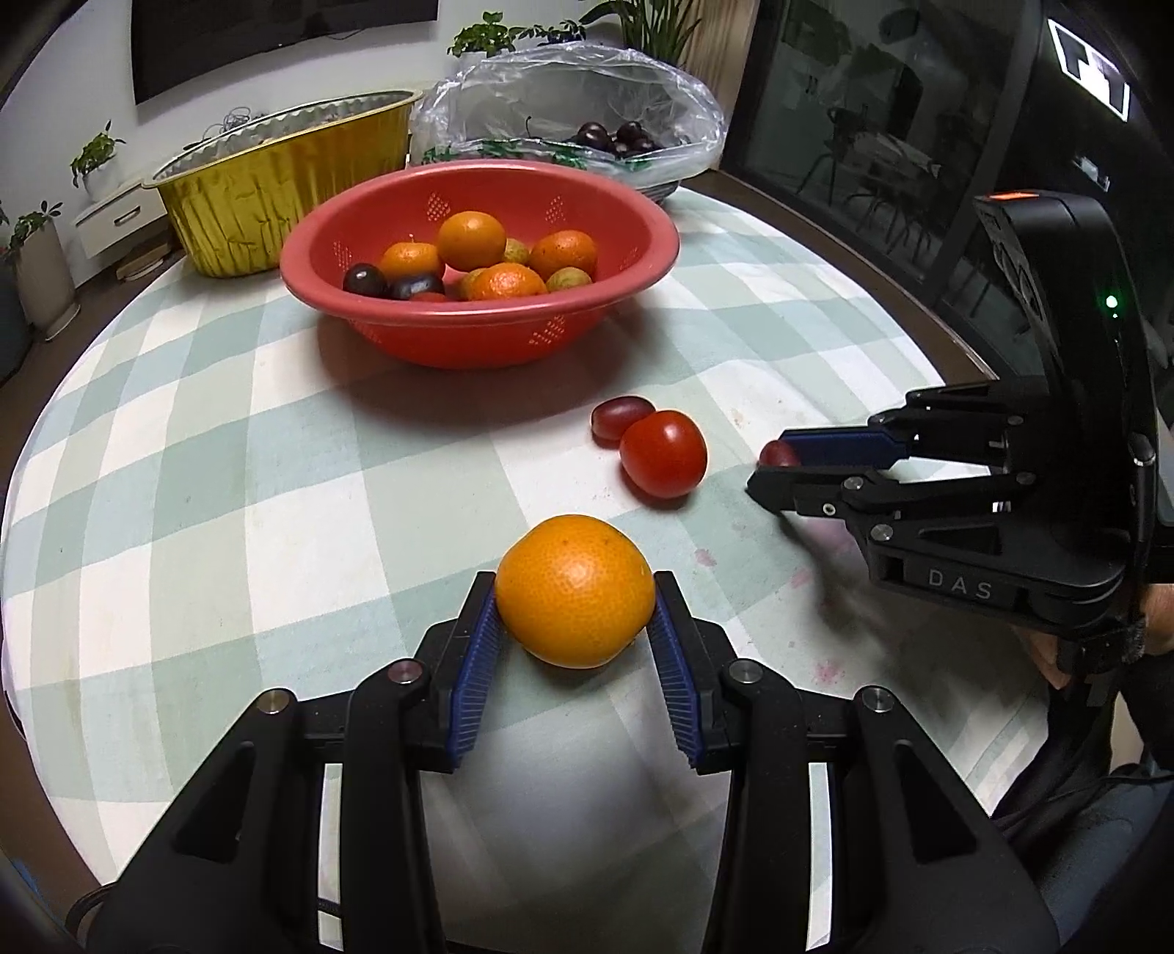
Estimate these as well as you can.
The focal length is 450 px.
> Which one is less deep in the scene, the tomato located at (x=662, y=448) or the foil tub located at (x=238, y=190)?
tomato
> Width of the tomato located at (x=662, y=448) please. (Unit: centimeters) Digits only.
3.0
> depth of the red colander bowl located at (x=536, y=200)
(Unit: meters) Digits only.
0.254
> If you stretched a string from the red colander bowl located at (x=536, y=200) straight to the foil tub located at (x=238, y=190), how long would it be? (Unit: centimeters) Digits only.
20.0
